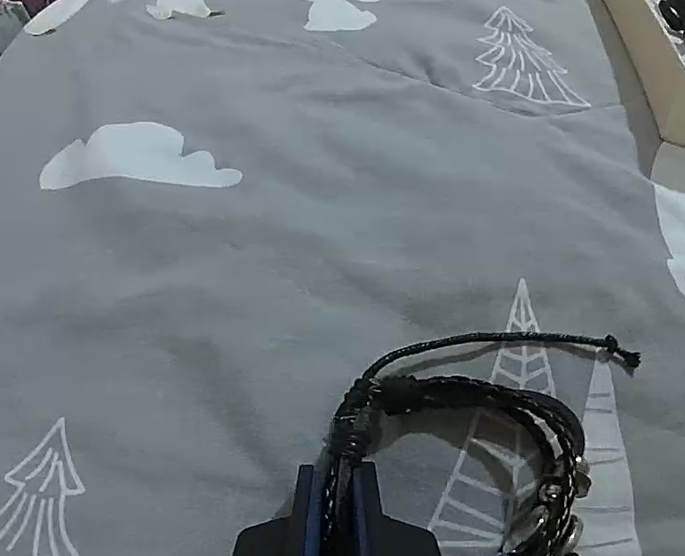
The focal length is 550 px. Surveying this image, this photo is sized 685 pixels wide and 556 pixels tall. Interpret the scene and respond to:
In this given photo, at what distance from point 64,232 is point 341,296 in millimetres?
96

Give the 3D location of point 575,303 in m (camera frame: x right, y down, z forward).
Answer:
(0.071, 0.006, 0.157)

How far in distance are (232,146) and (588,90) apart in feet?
0.525

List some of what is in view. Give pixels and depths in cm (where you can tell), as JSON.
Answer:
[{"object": "black cord bracelet", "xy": [478, 474]}, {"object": "gray blanket", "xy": [203, 279], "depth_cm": 15.6}]

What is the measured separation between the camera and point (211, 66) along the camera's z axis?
223mm

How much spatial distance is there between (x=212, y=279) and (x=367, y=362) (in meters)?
0.051

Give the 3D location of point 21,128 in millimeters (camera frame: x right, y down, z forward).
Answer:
(-137, -69, 203)

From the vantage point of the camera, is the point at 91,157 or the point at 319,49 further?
the point at 319,49

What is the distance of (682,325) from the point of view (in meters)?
0.154

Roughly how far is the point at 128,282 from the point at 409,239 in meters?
0.086

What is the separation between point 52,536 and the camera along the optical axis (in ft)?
0.371

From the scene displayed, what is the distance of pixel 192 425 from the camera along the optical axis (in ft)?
0.431

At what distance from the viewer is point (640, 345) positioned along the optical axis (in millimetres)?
149

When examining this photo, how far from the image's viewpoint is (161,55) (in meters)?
0.230

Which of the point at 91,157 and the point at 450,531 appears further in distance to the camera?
the point at 91,157

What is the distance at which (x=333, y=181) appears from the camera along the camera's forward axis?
0.595 ft

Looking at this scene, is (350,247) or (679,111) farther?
(679,111)

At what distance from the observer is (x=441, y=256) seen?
164 mm
